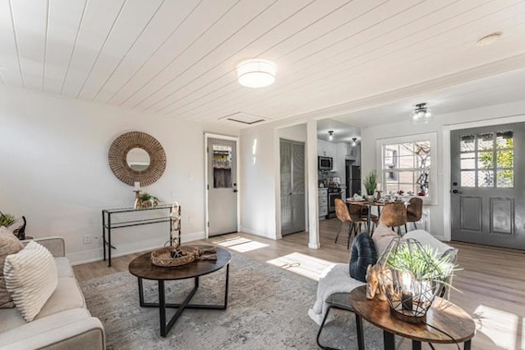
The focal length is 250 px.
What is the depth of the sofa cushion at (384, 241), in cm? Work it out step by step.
Opposite edges: (397, 232), (377, 254)
Actual size: about 20.8 cm
Size in the image = sqrt((397 - 377)^2 + (254 - 232)^2) = 30 px
Distance from the camera = focal length * actual size / size in the image = 250 * 20.8 / 30 = 173.3 cm
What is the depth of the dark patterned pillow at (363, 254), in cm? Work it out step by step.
Opposite edges: (366, 232), (356, 280)
Actual size: about 34.7 cm
Size in the image = sqrt((366 - 356)^2 + (280 - 232)^2) = 49 px
Distance from the camera = focal length * actual size / size in the image = 250 * 34.7 / 49 = 177.0 cm
